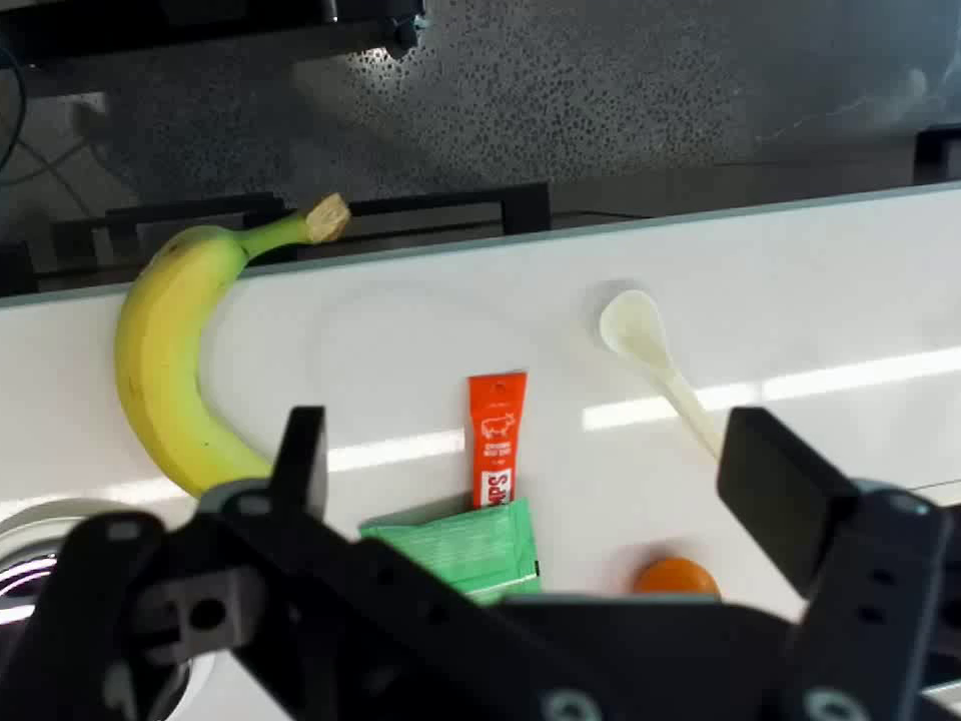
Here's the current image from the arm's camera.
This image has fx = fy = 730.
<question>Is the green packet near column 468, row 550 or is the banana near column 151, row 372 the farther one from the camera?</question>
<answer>The green packet is farther.</answer>
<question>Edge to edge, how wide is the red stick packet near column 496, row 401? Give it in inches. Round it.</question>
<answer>roughly 1 in</answer>
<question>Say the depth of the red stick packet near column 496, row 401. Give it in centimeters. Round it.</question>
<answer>43 cm.</answer>
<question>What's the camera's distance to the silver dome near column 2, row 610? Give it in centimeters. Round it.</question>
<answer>Depth: 39 cm.</answer>
